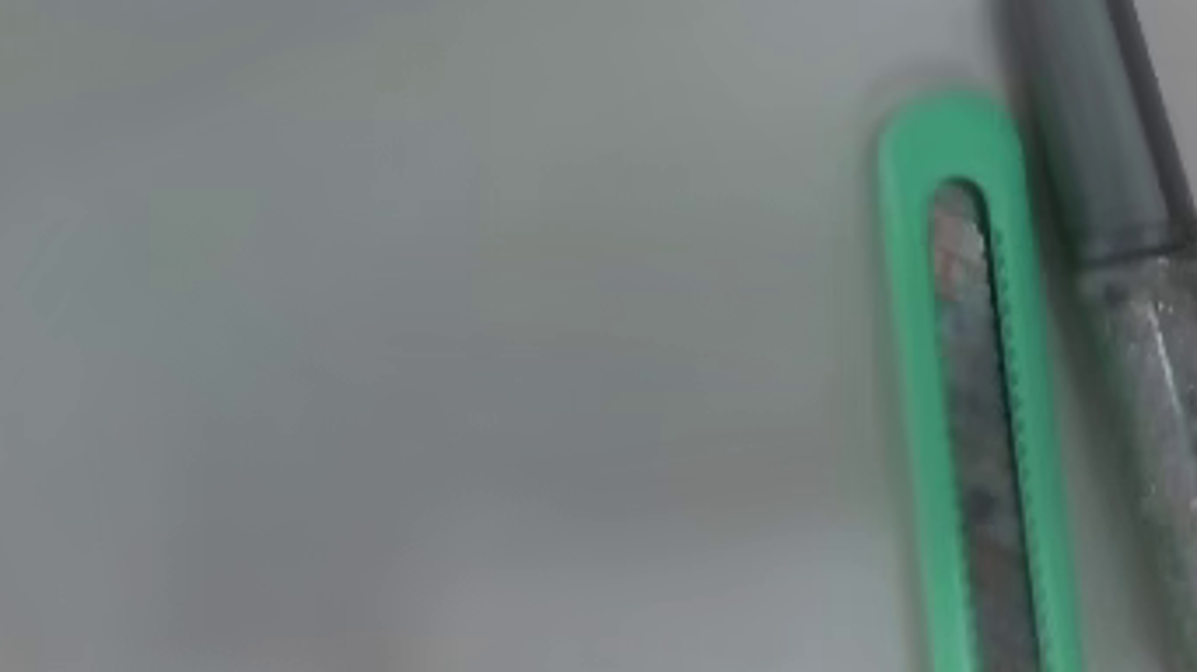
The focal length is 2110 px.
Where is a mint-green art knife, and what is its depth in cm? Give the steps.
Location: (953, 176)
Edges: (917, 544), (1067, 527)
Apparent span = sqrt((1067 - 917)**2 + (544 - 527)**2) = 151 px
True span ~ 1.5 cm
Depth = focal length * true span / apparent span = 2110 * 1.5 / 151 = 21.0 cm
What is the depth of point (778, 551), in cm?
22.9
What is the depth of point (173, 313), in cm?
23.7
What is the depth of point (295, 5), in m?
0.239
